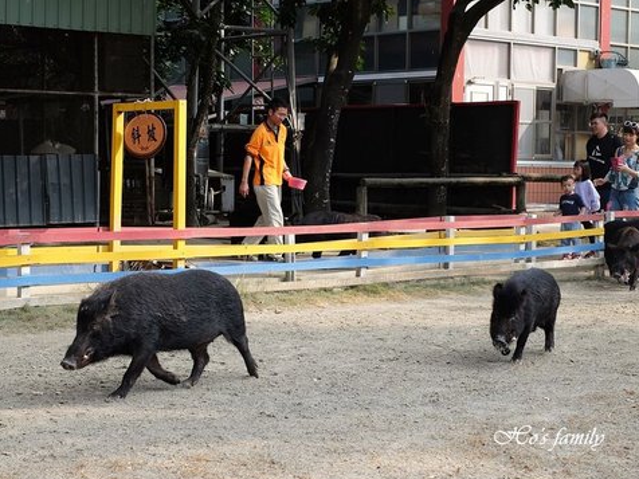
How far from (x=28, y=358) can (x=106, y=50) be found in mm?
7615

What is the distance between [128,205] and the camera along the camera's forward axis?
18.2 m

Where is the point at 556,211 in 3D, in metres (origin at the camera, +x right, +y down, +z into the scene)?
(4.35, -0.52, 22.44)

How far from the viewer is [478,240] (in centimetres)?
1438

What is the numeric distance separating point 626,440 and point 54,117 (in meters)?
10.5

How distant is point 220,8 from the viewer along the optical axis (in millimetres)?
19606

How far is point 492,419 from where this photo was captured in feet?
22.9

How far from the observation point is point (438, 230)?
47.3 feet

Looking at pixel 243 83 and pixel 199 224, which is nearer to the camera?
pixel 199 224

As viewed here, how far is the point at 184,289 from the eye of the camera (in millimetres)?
7596

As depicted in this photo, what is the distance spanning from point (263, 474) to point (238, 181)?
15411mm

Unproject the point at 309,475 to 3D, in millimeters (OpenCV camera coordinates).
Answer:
(-47, 1090, 5638)

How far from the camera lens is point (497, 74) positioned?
2670cm

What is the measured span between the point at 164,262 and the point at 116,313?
500 centimetres

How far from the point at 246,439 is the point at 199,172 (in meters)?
13.2

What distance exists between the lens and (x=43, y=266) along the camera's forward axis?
11.7 meters

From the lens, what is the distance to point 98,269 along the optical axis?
1194cm

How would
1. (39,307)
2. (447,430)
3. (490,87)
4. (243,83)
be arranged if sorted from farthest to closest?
(243,83) → (490,87) → (39,307) → (447,430)

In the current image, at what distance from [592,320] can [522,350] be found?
2454mm

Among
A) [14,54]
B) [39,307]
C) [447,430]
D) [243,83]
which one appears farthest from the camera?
[243,83]

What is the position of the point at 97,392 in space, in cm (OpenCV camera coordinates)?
(-140, 96, 765)

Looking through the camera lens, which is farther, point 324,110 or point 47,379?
point 324,110

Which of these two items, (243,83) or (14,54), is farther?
(243,83)
